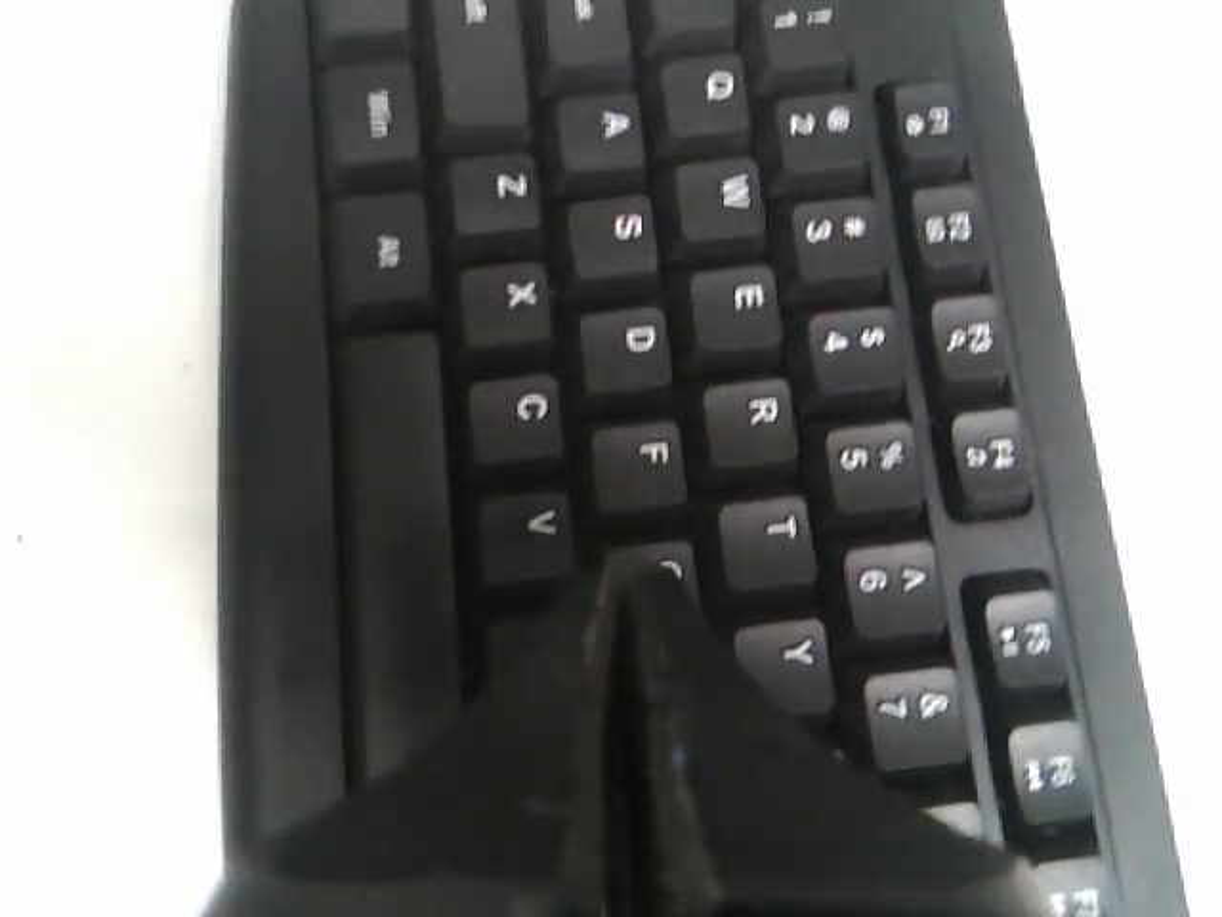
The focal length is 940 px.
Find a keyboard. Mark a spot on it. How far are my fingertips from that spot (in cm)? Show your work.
Where the fingertips would meet: at (621, 685), depth ≈ 12.0 cm
Keyboard: at (625, 285), depth ≈ 15.8 cm
Forward = object depth - fingertip depth = 15.8 - 12.0 = 3.8 cm
Right of the fingertips ≈ 0.1 cm
Down from the fingertips ≈ -5.6 cm
Distance = √(forward² + right² + down²) = √(3.8² + 0.1² + (-5.6)²) = 6.8 cm
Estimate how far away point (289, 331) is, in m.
0.158
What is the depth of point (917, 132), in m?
0.164
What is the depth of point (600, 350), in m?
0.155
